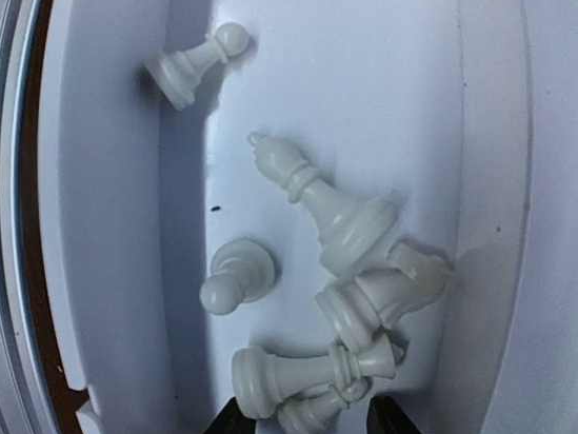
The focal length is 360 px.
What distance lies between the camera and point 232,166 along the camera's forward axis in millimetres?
85

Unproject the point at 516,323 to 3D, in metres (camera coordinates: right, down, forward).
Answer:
(0.063, 0.030, 0.082)

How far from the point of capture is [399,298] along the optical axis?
0.077m

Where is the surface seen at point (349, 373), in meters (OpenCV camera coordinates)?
(0.014, 0.038, 0.081)

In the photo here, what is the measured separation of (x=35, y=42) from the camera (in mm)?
91

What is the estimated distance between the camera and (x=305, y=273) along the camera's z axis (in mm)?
86

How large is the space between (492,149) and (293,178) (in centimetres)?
5.0

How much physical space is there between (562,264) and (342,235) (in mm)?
66

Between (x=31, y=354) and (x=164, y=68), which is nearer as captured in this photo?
(x=164, y=68)

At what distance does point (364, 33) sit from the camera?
0.077m

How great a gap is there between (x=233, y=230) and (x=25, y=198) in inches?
3.04

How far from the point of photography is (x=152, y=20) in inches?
2.95

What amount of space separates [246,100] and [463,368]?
0.092 m

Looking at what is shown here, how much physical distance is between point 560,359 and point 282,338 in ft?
0.284

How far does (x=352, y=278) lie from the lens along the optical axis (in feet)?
0.264

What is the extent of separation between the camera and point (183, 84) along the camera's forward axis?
0.073 meters

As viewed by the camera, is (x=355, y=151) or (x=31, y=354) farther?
(x=31, y=354)

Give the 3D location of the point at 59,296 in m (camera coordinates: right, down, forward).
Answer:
(-0.042, 0.014, 0.055)

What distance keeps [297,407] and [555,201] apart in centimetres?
8.7

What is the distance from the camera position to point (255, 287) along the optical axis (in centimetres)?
8.3
